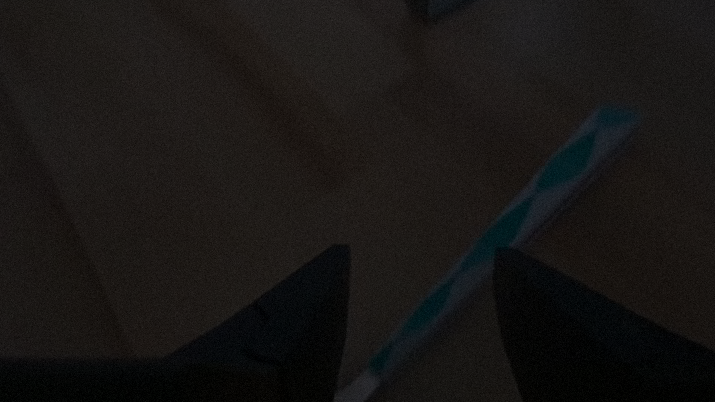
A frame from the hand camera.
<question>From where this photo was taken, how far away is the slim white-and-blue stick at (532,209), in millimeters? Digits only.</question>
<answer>139</answer>
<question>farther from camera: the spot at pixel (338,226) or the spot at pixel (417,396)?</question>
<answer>spot at pixel (338,226)</answer>
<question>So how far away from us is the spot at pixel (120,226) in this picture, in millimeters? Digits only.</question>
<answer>157</answer>
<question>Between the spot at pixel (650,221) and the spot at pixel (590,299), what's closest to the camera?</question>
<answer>spot at pixel (590,299)</answer>
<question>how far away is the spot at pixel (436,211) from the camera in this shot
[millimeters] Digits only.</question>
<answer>152</answer>
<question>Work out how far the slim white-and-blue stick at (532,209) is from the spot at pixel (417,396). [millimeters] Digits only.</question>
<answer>61</answer>
